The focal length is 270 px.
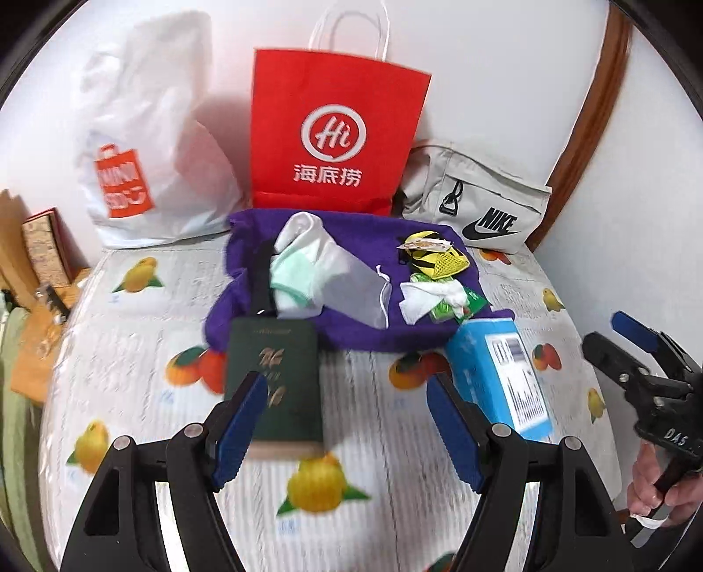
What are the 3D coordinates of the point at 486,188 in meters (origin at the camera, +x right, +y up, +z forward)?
(0.241, 0.203, 0.390)

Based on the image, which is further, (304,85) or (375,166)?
(375,166)

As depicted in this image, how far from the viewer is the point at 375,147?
1.073 feet

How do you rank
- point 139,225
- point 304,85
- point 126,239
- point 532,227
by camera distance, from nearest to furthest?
1. point 304,85
2. point 139,225
3. point 126,239
4. point 532,227

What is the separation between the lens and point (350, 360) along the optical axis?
0.291 m

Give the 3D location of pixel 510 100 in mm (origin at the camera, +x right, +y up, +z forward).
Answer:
(340, 425, 358)

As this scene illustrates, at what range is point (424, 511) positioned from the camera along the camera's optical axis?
0.200 metres

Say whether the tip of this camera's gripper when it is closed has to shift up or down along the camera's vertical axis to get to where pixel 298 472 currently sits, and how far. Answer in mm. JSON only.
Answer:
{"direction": "down", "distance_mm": 117}

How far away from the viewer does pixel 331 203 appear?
1.293ft

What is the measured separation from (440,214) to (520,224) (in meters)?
0.188

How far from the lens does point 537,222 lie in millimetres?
453

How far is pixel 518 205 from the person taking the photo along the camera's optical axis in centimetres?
42.1

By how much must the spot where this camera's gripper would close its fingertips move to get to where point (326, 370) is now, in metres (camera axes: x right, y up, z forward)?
(-0.022, -0.034, 0.148)

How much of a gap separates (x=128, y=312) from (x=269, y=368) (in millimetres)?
228

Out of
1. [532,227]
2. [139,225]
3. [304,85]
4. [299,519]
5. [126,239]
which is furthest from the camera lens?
[532,227]

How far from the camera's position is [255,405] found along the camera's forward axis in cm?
9.8

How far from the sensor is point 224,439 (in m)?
0.069

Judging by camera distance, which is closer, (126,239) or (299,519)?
(299,519)

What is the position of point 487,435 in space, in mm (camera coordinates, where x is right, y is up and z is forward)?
(45, -42, 71)

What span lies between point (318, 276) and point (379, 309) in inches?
3.37

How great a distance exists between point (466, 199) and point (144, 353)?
1.702ft

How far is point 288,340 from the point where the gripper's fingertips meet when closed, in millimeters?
103

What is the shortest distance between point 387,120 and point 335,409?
0.358 metres

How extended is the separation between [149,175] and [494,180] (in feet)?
1.712

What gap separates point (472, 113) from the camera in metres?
0.391

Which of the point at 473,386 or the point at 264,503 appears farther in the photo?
the point at 473,386

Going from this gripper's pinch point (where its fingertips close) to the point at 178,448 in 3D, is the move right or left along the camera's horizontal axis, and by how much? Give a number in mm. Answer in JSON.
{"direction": "left", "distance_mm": 50}
